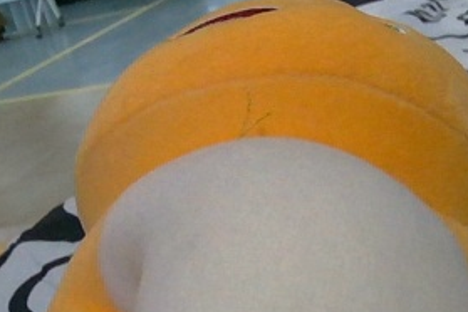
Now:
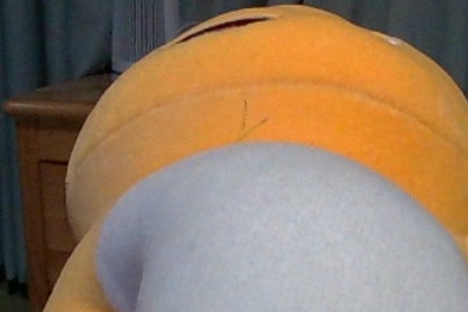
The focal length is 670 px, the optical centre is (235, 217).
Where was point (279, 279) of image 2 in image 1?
moved
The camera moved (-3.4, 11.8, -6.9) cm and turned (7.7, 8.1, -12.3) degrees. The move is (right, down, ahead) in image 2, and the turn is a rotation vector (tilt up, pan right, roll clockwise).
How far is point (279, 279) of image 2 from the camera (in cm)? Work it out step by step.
Same point in image 1: it moved, so can't triangulate
Estimated depth: about 7.0 cm
